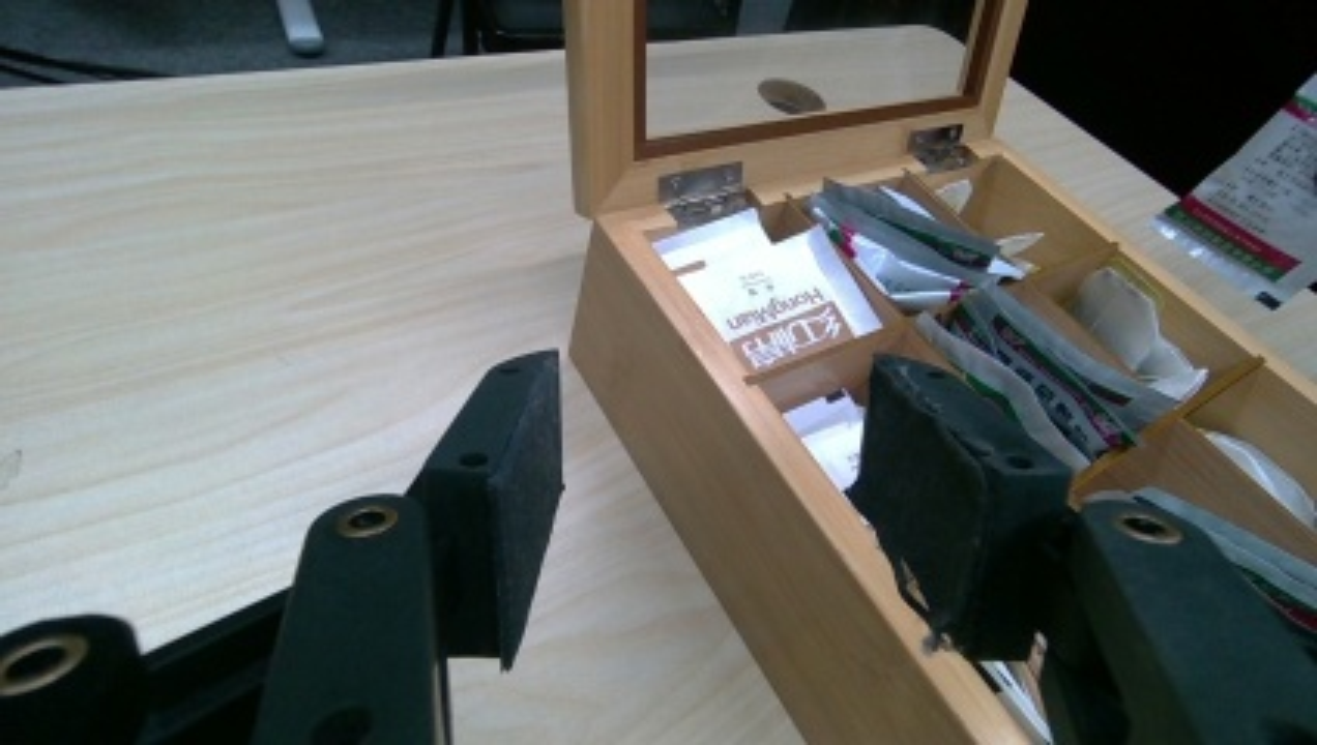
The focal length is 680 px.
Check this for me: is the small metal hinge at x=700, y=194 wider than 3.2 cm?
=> No.
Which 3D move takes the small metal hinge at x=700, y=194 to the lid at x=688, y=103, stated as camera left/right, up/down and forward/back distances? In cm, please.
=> 0.5 cm to the left, 3.3 cm up and 0.1 cm back.
